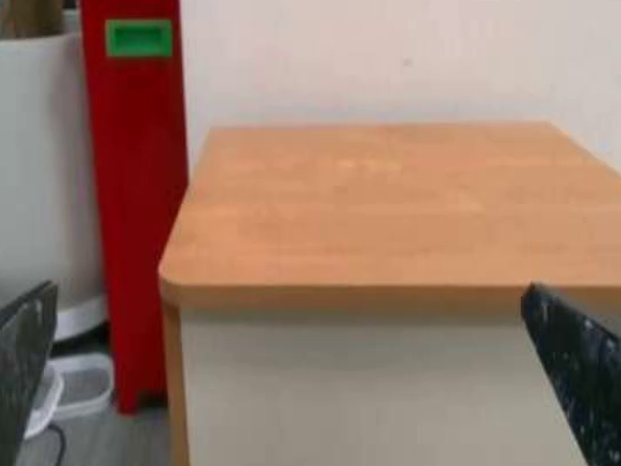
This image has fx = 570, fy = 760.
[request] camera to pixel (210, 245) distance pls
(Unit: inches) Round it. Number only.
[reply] 16
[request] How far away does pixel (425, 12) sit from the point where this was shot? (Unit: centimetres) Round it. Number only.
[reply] 67
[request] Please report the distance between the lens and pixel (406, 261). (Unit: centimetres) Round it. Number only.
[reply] 40
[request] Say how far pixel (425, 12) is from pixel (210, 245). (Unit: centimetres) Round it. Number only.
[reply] 39
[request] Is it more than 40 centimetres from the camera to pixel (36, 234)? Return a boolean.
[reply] true
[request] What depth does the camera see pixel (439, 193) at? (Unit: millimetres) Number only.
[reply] 494
